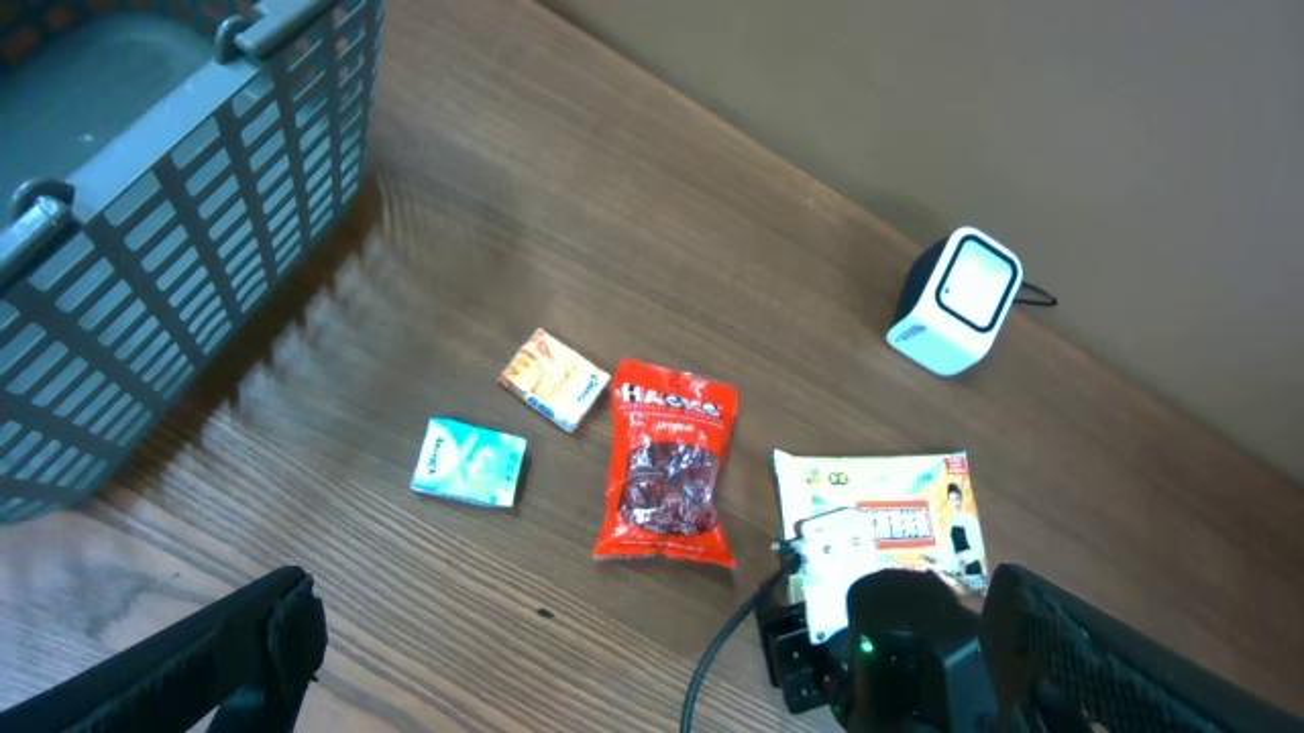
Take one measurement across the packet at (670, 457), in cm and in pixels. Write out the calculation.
Physical size ≈ 15.6 cm
Opposite edges: (664, 554), (676, 371)
Apparent size = √((676 − 664)² + (554 − 371)²) = 183 px
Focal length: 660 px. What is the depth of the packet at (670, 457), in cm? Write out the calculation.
Distance from the camera = focal length × physical size / apparent size = 660 × 15.6 / 183 = 56.3 cm
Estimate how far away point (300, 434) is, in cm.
47.7
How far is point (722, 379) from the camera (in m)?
0.602
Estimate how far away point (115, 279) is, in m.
0.287
